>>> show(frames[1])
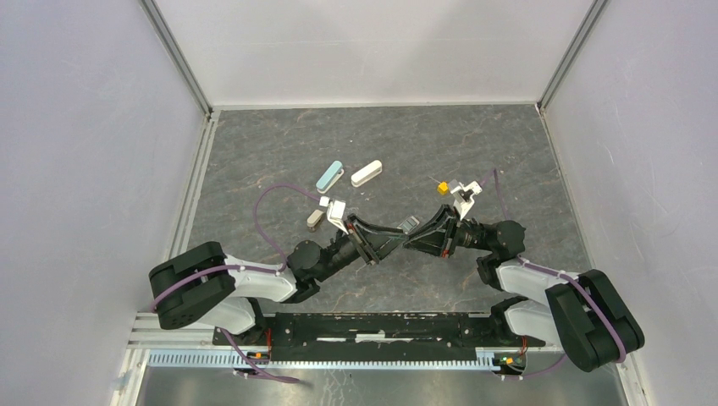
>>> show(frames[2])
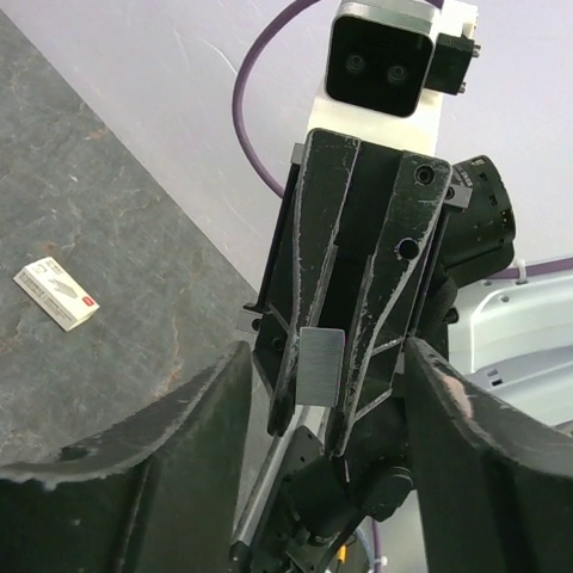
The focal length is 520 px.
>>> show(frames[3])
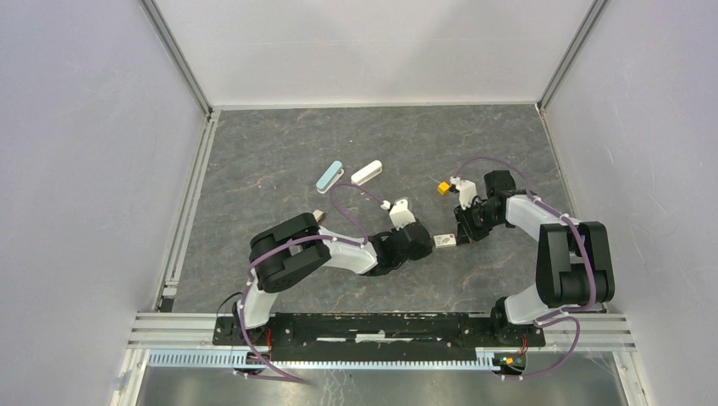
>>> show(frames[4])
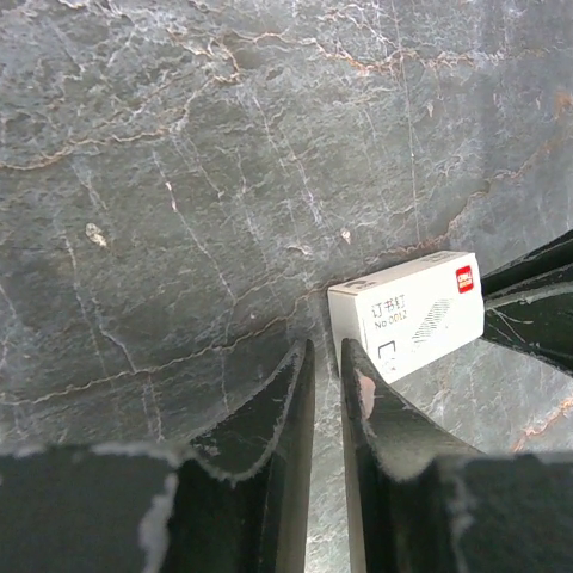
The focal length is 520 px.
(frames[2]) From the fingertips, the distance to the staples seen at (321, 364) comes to 4 millimetres.
